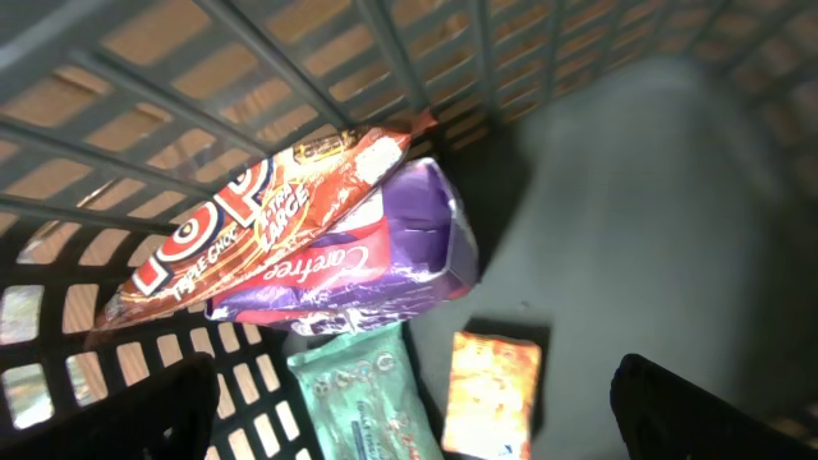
the purple packet at pixel (390, 263) z distance from camera: 183 millimetres.
farther item, the teal packet at pixel (353, 372) vs the red-and-brown snack wrapper at pixel (276, 208): The teal packet.
sensor-to-orange snack packet at pixel (495, 362) distance: 260 millimetres.
